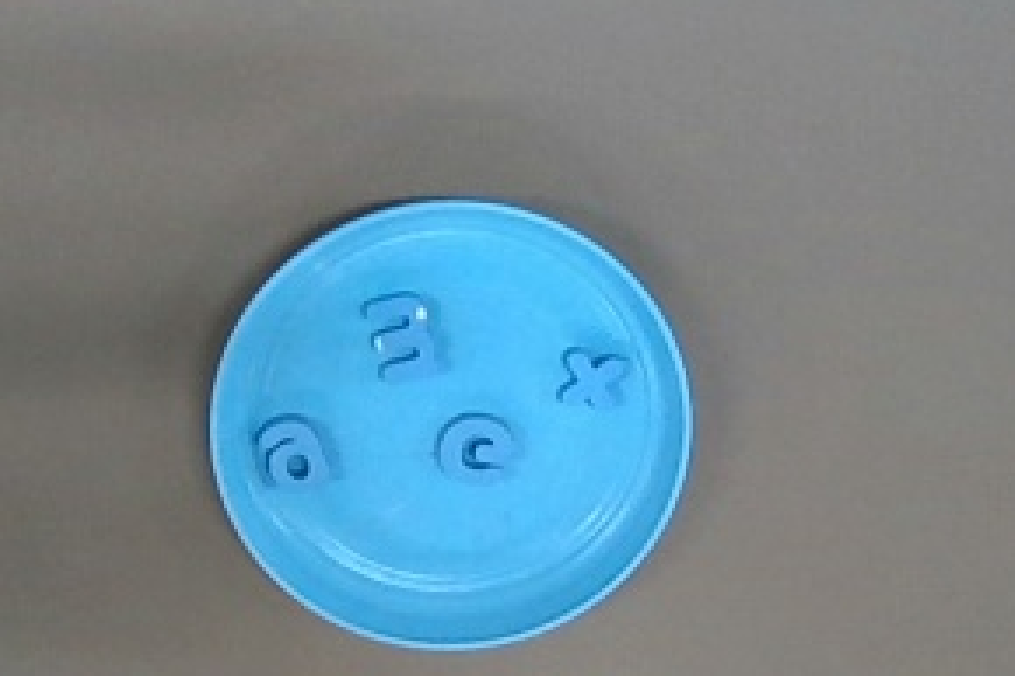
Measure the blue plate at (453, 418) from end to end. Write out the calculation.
Real span ≈ 19.7 cm
Edge pixels: (211, 425), (691, 425)
Span in pixels = 691 - 211 = 480 px
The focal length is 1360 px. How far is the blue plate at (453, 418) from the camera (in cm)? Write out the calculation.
Depth = focal length * real span / span in pixels = 1360 * 19.7 / 480 = 55.8 cm
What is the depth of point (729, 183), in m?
0.56
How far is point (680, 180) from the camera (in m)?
0.55
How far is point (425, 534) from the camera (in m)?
0.59
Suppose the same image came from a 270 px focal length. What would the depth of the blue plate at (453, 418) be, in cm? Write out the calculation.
Depth = focal length * real span / span in pixels = 270 * 19.7 / 480 = 11.1 cm
